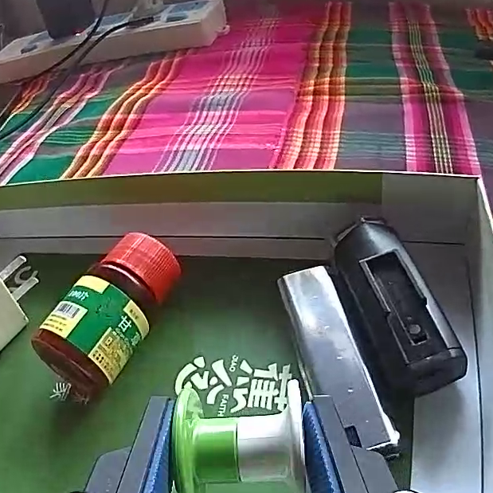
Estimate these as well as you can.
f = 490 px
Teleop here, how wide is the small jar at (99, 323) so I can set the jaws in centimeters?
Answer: My estimate is 3.0 centimeters.
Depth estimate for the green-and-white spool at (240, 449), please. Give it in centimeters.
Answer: Around 10.7 centimeters.
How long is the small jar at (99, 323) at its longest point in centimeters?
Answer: It measures roughly 6.0 centimeters.
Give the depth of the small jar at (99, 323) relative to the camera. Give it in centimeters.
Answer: Roughly 15.4 centimeters from the viewpoint.
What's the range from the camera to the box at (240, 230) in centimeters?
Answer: Around 20.1 centimeters.
